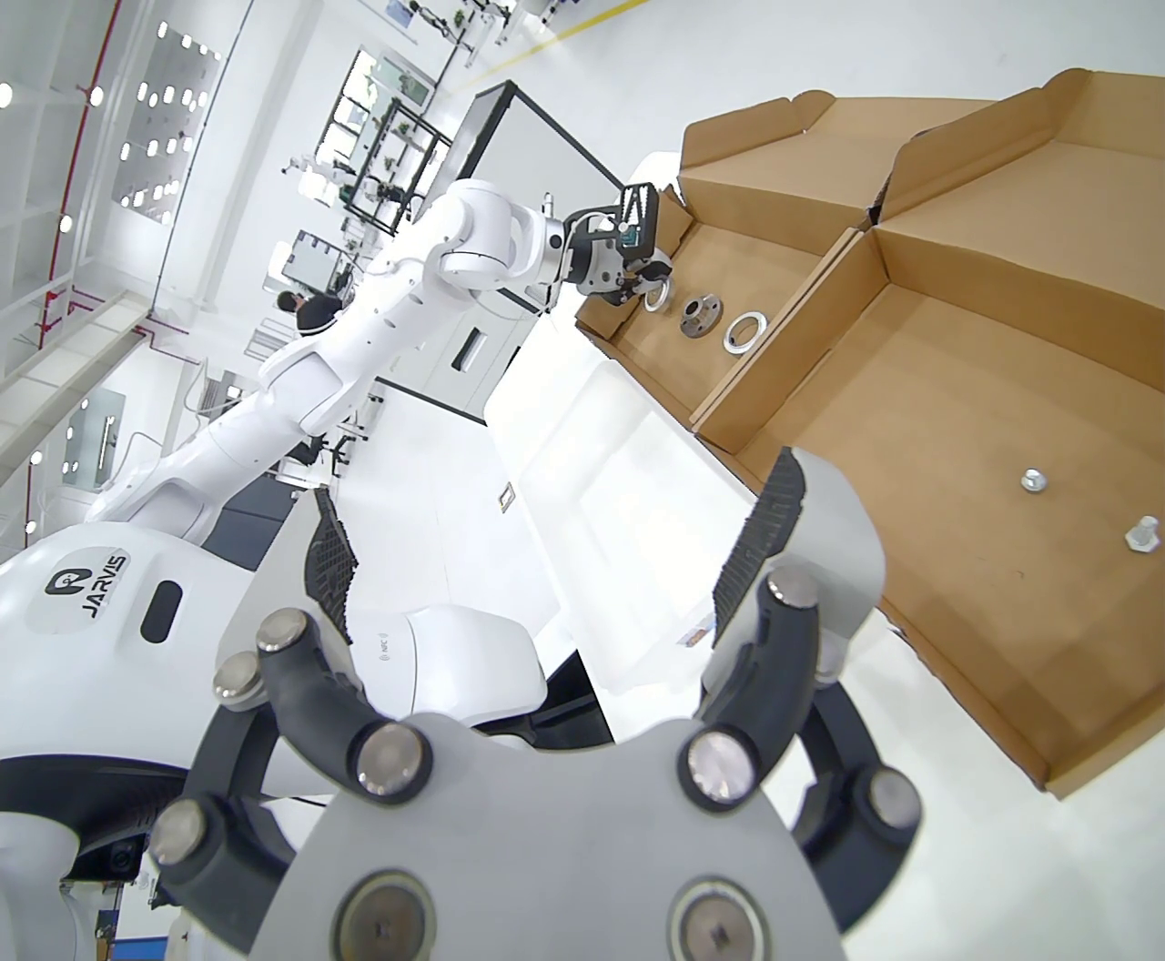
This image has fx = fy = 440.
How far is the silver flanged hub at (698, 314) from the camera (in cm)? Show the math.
True span: about 5.6 cm
Endpoints: (682, 331), (716, 297)
Span in pixels = sqrt((716 - 682)^2 + (331 - 297)^2) = 48 px
Distance = focal length * true span / span in pixels = 440 * 5.6 / 48 = 51.3 cm
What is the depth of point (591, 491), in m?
0.605
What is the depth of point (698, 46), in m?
2.008
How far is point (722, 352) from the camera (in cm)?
49.0
